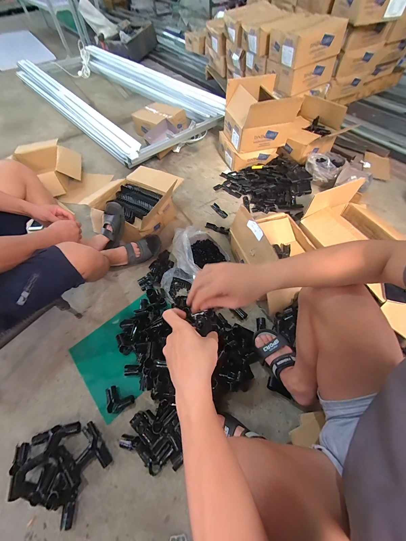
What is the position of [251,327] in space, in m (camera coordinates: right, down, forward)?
(0.193, 0.223, 0.858)

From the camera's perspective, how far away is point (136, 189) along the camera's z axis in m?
1.186

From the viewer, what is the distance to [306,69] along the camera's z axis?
128.2cm

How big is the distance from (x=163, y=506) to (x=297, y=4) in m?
2.623

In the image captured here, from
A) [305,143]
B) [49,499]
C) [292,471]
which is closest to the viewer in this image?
[292,471]

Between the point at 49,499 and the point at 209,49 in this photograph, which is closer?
the point at 49,499

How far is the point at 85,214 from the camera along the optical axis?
4.094ft

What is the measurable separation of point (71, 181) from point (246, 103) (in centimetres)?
110.6

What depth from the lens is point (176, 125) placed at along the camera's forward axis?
1.609 metres

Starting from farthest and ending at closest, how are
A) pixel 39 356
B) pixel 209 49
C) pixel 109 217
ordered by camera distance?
pixel 209 49 > pixel 109 217 > pixel 39 356

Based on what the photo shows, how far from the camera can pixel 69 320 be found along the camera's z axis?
90.9 cm

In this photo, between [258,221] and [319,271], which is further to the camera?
[258,221]

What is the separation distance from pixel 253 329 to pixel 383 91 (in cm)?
229.2

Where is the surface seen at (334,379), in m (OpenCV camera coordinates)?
(0.287, 0.239, 0.476)

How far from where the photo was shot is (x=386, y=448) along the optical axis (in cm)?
29.1

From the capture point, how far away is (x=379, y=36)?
4.517 ft

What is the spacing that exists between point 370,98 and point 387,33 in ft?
1.230

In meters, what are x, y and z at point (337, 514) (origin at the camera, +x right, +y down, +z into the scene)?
(0.199, 0.360, 0.321)

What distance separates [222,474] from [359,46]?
2150 mm

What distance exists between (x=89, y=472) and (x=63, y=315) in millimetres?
553

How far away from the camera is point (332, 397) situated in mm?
491

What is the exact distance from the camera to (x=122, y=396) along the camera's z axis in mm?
746
